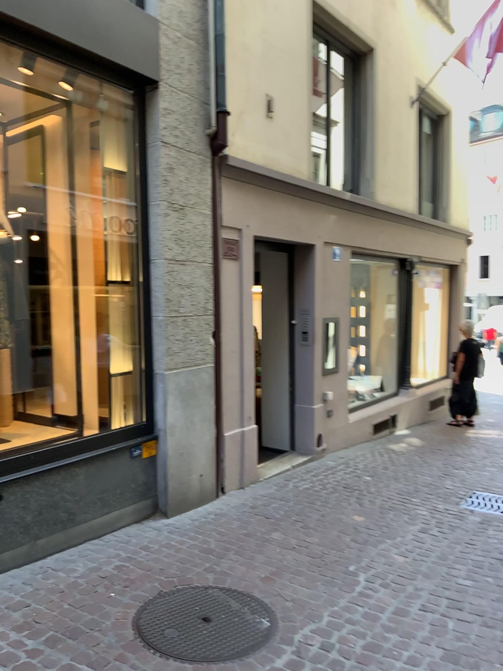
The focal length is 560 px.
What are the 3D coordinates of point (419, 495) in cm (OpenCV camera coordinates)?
(145, 141, 490)

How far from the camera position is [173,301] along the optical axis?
13.9 feet

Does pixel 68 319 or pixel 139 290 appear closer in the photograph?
pixel 139 290

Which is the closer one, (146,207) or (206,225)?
(146,207)

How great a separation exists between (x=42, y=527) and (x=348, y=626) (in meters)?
1.88

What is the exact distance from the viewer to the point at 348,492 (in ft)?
16.1

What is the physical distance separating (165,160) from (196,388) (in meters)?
1.75

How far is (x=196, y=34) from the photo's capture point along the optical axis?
4.37 m

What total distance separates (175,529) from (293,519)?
2.95ft

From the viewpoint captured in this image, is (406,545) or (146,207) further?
(146,207)

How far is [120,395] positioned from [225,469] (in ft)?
3.83

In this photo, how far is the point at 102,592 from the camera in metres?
3.03

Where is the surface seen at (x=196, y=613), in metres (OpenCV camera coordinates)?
(-0.28, 1.42, 2.86)

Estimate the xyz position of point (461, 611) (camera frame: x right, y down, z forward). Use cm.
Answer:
(111, 147, 298)

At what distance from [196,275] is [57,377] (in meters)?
1.43

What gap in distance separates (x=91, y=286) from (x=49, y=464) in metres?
1.60

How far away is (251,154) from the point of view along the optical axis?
4898 mm

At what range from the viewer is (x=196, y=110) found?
4.41 meters

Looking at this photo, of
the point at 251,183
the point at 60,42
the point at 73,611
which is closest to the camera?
the point at 73,611

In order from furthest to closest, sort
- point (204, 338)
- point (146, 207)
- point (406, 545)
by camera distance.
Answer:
1. point (204, 338)
2. point (146, 207)
3. point (406, 545)

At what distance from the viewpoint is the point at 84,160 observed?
453cm

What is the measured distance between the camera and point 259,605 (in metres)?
2.97

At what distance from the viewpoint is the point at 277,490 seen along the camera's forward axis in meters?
4.91
